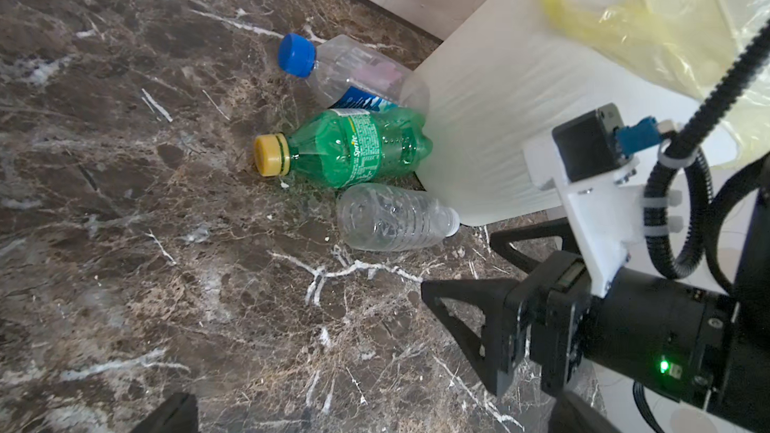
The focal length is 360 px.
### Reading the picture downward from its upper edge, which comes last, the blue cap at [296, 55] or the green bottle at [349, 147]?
the green bottle

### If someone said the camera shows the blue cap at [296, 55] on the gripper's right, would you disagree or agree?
disagree

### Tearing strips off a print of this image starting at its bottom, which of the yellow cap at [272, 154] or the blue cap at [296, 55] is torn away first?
the yellow cap

